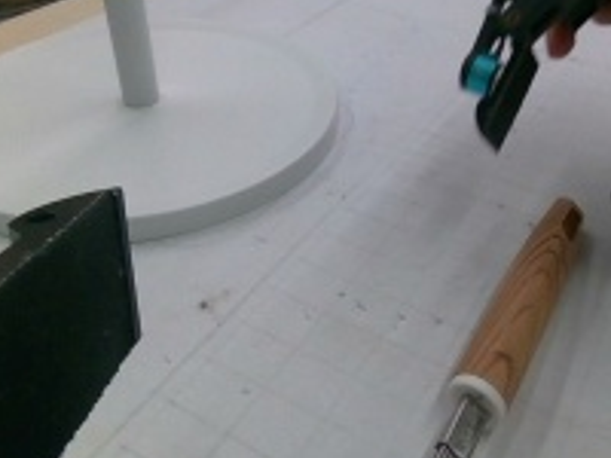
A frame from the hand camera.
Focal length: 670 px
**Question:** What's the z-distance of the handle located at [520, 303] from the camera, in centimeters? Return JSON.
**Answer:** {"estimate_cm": 22.6}

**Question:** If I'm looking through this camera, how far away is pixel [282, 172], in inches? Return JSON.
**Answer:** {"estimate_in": 12.1}

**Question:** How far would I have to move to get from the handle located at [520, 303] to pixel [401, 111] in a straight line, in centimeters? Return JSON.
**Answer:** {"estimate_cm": 17.2}

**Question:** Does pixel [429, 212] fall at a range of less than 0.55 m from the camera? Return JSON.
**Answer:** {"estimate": true}

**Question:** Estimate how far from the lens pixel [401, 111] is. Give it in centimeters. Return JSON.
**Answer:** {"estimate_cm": 36.9}

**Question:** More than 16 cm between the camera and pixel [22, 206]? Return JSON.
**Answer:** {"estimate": true}

